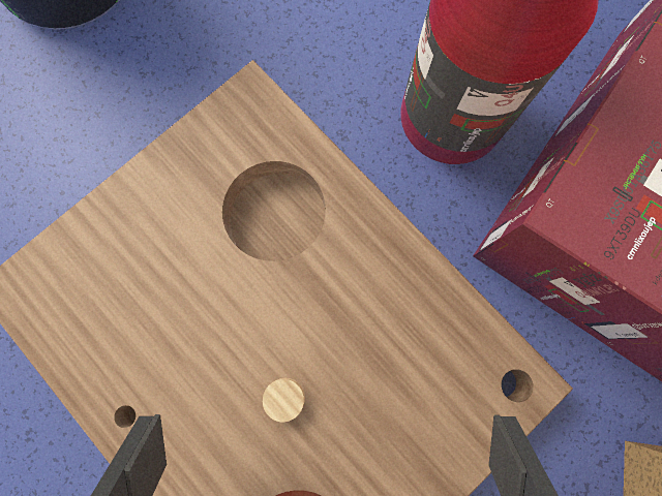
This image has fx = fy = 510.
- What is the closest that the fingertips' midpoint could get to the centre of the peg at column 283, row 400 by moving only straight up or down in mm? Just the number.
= 17
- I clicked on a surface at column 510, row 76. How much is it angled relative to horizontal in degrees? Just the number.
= 90
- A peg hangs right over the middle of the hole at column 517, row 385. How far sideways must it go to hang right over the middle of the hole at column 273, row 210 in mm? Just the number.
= 114
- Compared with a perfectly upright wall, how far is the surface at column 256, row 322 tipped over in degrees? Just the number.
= 90
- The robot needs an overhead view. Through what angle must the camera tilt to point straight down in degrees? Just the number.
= 11
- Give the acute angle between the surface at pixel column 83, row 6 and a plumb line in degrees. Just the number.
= 0
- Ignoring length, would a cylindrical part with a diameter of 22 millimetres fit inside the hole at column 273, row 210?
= Yes.
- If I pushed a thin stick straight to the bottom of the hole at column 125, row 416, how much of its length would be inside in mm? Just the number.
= 14
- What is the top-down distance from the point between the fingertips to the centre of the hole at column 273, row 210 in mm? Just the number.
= 81
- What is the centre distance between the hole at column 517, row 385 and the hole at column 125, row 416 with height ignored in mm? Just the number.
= 145
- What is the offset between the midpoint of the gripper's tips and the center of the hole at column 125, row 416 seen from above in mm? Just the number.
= 75
